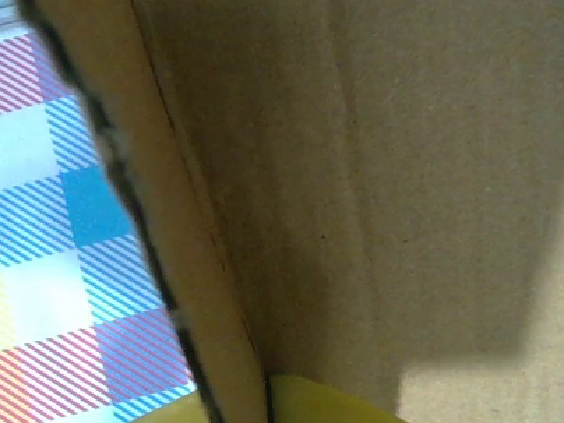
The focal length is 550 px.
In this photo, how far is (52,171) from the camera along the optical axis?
0.610 metres

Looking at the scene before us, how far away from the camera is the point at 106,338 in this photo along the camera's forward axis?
0.592 m

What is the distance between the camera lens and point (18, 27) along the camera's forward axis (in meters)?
0.620

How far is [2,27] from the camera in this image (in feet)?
2.019

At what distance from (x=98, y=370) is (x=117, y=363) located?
0.022 meters

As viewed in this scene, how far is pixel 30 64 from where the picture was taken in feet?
2.040

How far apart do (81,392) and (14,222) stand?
202 mm

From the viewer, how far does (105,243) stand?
603 mm

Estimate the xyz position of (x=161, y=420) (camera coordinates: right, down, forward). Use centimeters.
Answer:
(-1.6, 2.8, 7.4)

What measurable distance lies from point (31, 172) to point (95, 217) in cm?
9.2

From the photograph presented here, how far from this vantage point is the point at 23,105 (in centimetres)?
61.7

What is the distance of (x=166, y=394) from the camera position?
0.587 m

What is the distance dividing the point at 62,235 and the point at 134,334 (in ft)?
0.450

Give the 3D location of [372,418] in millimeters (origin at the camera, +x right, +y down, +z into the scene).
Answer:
(12, 28, 75)

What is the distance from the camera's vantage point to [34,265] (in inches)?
23.52

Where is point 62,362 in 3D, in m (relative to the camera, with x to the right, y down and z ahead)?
(-0.239, 0.164, 0.587)
